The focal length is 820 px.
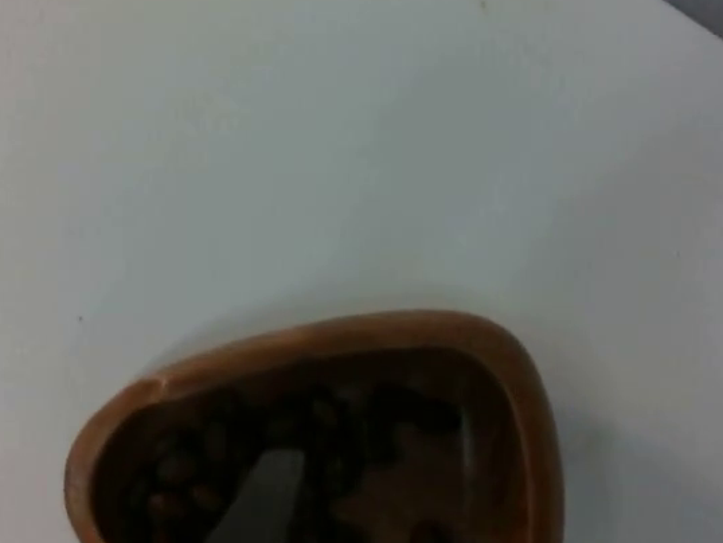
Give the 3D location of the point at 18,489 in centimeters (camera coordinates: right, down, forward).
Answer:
(-7.3, 4.7, 17.4)

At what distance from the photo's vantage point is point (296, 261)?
0.191 m

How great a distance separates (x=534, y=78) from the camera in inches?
8.16

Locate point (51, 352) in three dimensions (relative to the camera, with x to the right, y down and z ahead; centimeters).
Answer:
(-6.9, 1.8, 18.2)

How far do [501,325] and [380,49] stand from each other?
7.6 centimetres

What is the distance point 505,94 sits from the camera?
8.10 inches

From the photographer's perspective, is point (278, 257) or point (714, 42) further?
point (714, 42)

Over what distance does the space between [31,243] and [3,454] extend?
48mm

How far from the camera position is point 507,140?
0.664ft

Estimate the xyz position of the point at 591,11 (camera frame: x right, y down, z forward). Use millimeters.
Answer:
(59, -66, 214)

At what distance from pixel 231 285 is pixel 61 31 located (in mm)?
79

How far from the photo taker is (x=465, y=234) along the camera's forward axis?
7.69 inches

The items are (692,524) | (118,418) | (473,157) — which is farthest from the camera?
(473,157)

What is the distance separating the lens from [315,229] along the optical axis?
194 millimetres

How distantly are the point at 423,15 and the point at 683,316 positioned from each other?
0.097 metres

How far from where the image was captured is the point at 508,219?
0.197 m

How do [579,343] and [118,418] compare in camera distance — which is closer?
[118,418]

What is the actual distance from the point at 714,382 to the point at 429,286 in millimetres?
67

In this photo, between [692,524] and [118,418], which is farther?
[692,524]

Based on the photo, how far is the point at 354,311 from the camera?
189 mm

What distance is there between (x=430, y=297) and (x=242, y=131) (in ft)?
0.201

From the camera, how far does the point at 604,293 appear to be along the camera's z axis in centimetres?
19.3

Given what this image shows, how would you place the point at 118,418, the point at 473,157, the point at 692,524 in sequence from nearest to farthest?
the point at 118,418
the point at 692,524
the point at 473,157
